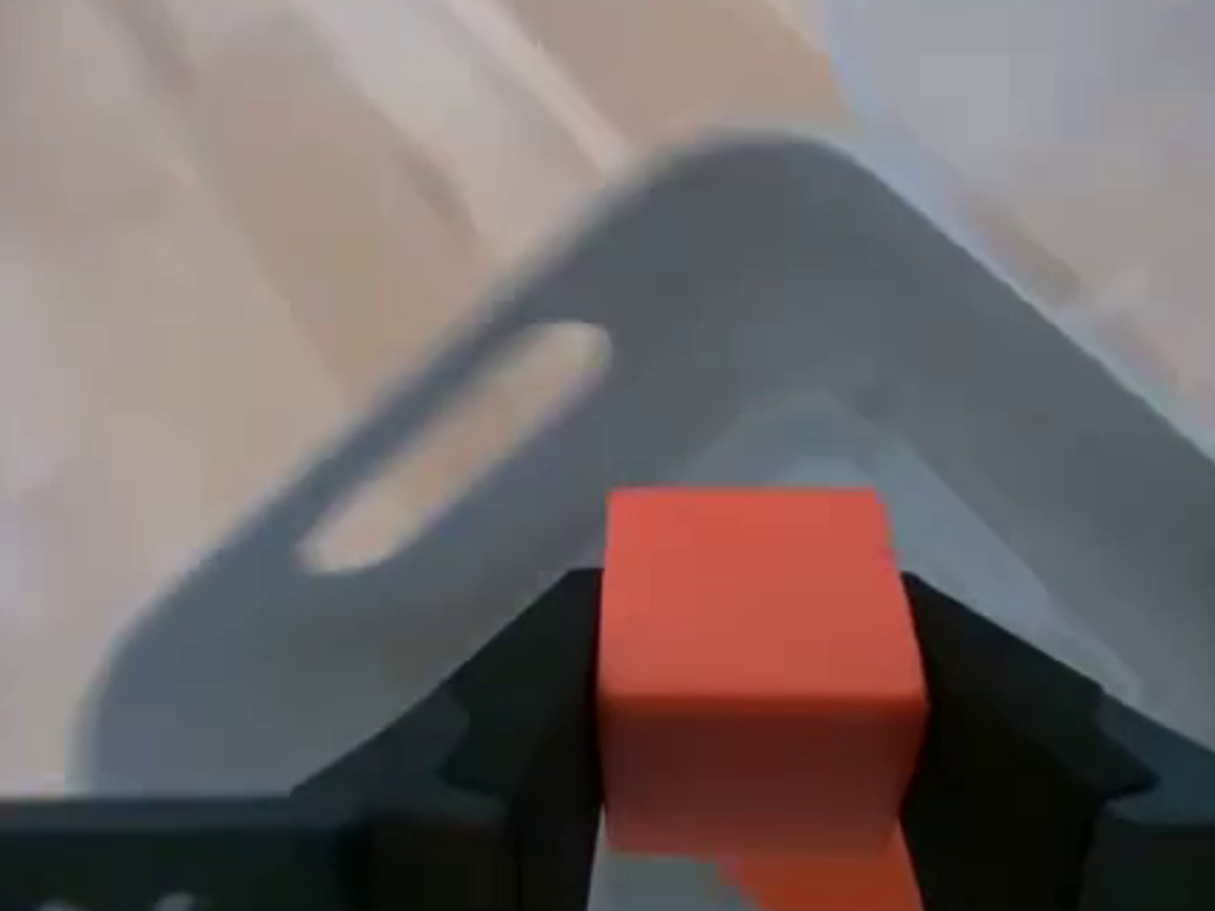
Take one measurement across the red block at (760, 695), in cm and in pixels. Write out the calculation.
Physical size ≈ 3.9 cm
Opposite edges: (760, 490), (760, 853)
Size in pixels = 853 − 490 = 363 px
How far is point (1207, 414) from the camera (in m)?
0.172
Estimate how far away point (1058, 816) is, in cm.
6.2
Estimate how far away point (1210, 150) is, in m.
0.186
